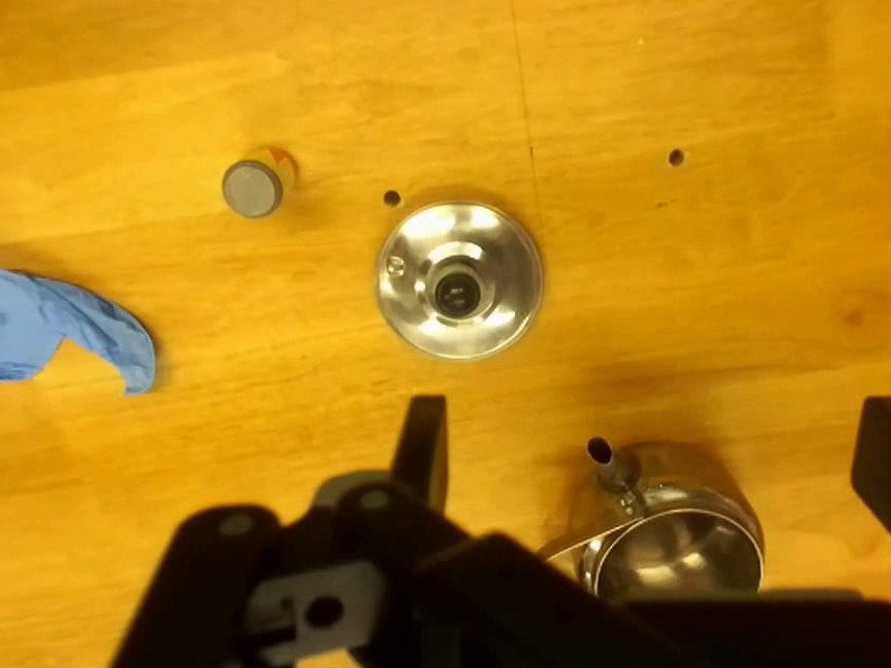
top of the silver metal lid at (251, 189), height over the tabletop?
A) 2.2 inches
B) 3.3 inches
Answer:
A)
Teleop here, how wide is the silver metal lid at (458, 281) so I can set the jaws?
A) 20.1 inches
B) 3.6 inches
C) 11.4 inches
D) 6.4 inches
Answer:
B)
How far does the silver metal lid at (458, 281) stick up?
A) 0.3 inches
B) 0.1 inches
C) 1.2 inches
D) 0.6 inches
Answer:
C)
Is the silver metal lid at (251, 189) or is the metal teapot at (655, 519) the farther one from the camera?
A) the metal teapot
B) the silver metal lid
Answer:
A)
